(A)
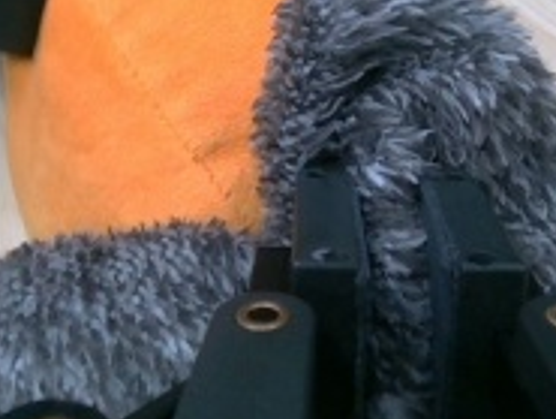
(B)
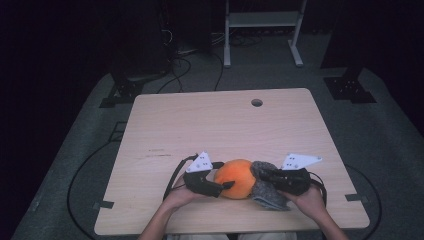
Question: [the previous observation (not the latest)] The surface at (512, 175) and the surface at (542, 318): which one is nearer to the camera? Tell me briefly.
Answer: The surface at (542, 318) is closer to the camera.

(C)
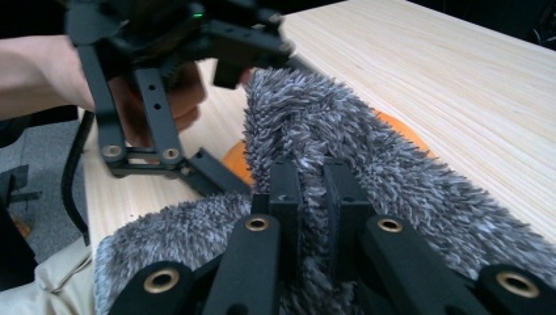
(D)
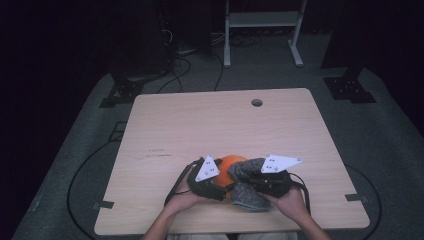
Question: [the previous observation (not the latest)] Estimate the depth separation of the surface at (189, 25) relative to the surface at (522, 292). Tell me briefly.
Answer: By about 0.095 metres.

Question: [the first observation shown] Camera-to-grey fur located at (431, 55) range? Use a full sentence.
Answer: The camera is 0.092 metres from the grey fur located at (431, 55).

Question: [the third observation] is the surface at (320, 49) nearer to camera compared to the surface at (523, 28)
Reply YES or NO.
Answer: YES

